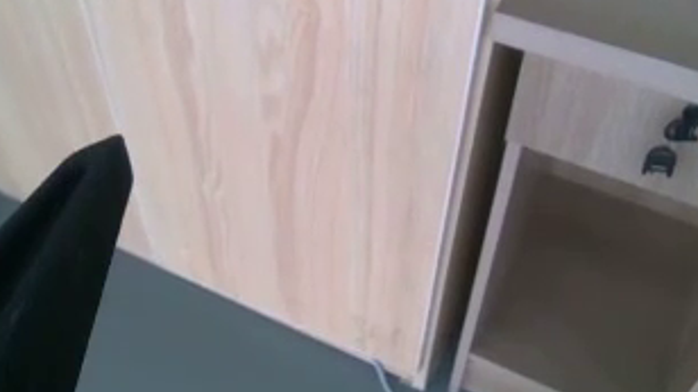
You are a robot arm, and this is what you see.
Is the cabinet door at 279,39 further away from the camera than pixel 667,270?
no
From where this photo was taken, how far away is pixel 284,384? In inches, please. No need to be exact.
It's about 43 in away.
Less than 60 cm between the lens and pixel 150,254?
no
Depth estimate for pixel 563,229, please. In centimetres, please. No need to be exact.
Approximately 112 cm.
